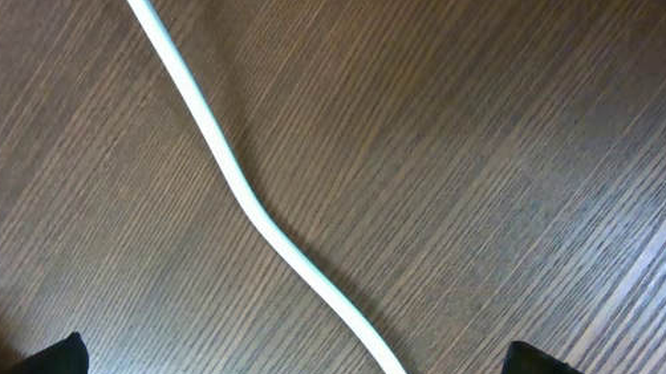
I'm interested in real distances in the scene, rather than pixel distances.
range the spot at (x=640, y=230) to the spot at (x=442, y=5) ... 131 millimetres.
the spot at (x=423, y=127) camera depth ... 200 millimetres.
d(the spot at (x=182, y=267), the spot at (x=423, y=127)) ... 130 millimetres.
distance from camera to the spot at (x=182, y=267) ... 200 millimetres.
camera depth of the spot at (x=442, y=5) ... 202 millimetres.
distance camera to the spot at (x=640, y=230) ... 197 millimetres.
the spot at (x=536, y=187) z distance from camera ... 198 millimetres.
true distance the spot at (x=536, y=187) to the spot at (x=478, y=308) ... 59 millimetres.
